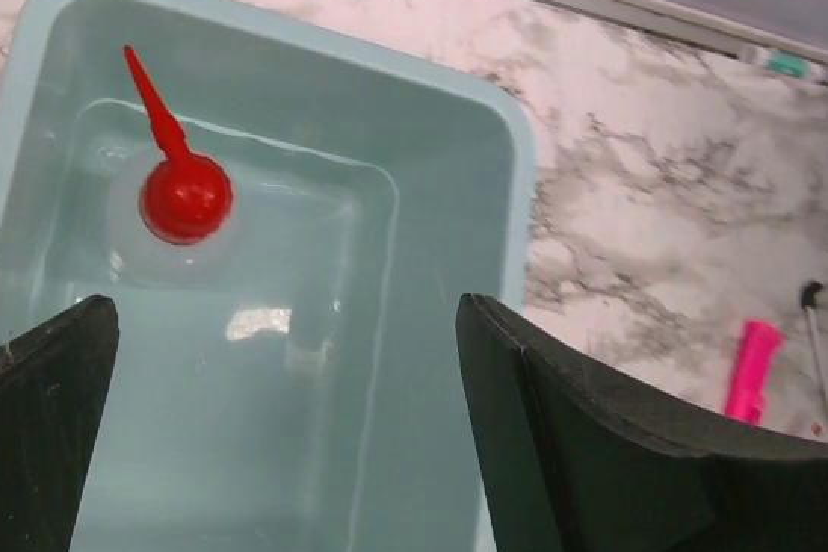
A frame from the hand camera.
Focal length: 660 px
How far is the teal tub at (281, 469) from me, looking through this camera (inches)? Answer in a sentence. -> The distance between the lens and the teal tub is 14.8in.
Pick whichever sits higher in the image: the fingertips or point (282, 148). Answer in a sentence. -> Point (282, 148) is higher in the image.
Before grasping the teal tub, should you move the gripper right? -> nope
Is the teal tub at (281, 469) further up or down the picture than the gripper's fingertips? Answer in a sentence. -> In the picture, the teal tub at (281, 469) appears further down.
